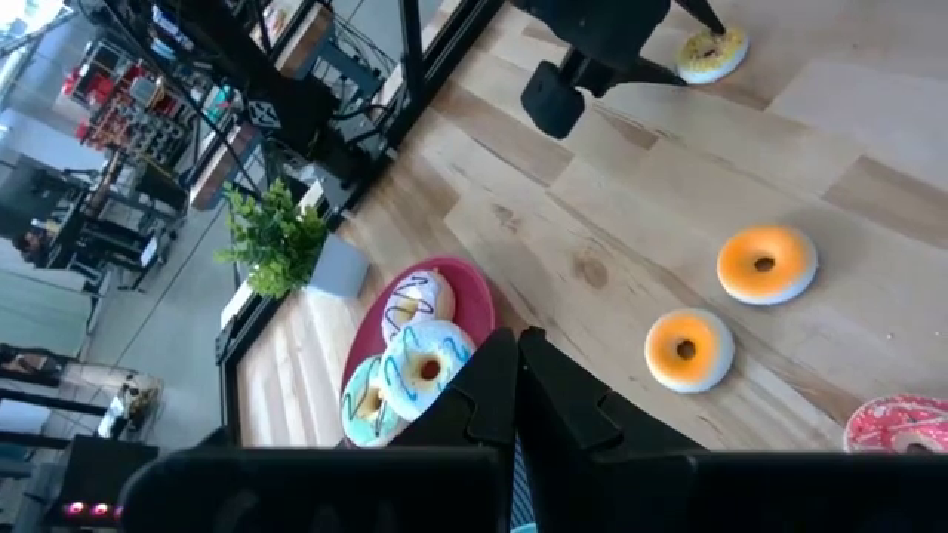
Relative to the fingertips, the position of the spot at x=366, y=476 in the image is lower.
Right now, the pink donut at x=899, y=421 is 7.9 in from the gripper tips.
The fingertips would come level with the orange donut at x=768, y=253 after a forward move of 6.4 in.
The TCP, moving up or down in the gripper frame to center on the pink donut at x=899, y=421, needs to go 2.9 in down.
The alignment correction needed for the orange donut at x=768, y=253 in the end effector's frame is 6.1 in right and 1.1 in down.
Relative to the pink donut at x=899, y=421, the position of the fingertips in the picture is higher.
